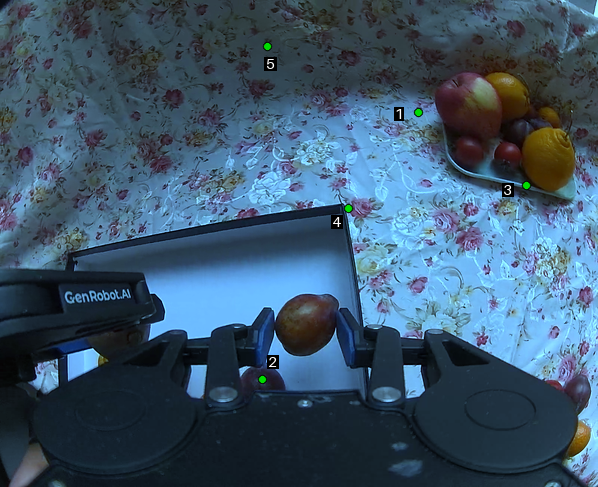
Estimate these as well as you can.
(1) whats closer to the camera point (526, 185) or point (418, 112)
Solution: point (526, 185)
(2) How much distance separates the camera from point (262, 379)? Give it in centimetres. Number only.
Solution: 18.0
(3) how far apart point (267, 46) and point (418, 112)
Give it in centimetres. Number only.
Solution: 20.2
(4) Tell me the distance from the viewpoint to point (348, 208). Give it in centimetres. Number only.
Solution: 25.6
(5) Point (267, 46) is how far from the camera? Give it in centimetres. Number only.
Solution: 27.6
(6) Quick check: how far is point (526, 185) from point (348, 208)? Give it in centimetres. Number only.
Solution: 19.7
